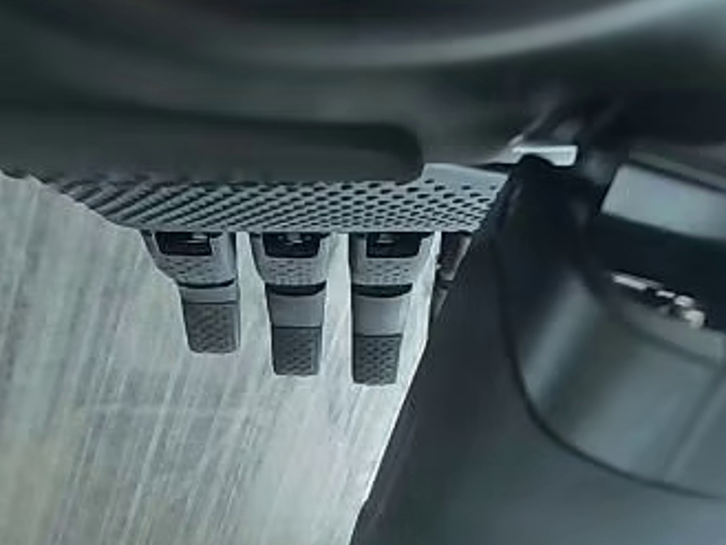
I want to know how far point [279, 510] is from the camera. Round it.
about 122 cm

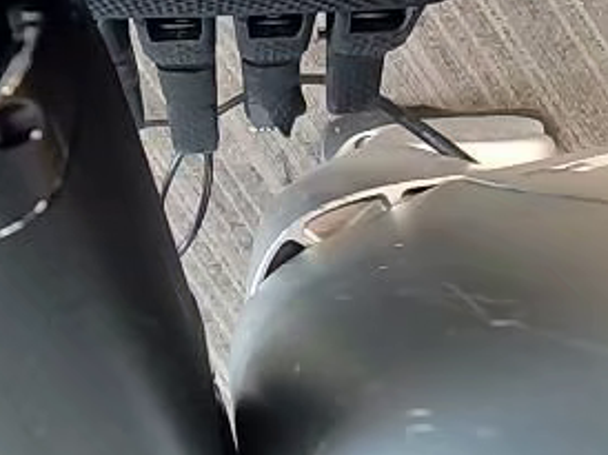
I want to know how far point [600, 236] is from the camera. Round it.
about 12 cm

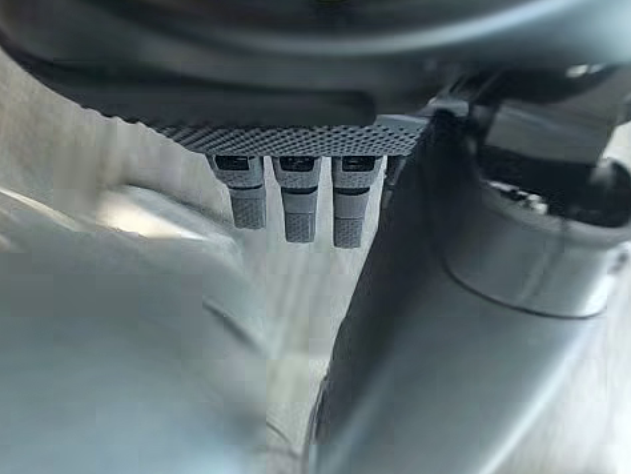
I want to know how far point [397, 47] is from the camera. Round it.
about 5 cm

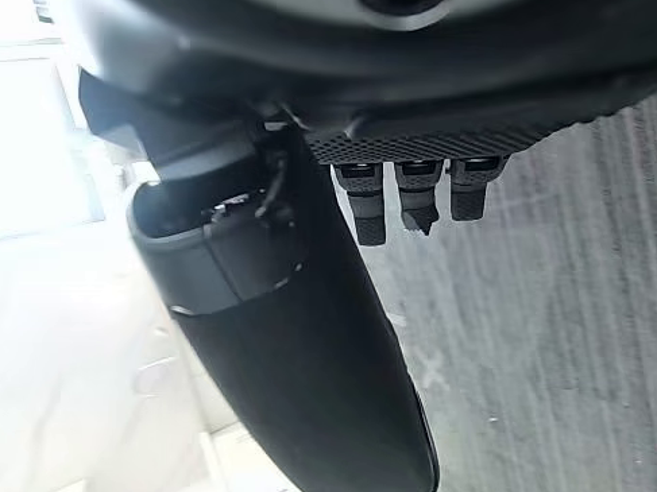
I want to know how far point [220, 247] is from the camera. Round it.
about 7 cm

